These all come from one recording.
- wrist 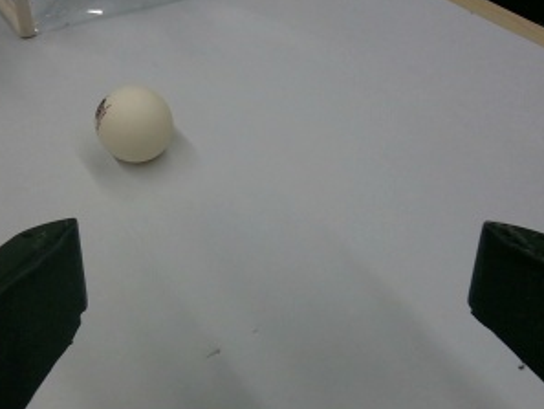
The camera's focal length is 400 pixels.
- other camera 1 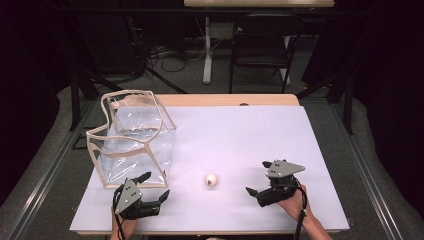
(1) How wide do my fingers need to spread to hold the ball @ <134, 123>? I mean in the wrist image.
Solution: 3.8 cm
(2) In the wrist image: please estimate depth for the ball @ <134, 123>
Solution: 19.3 cm
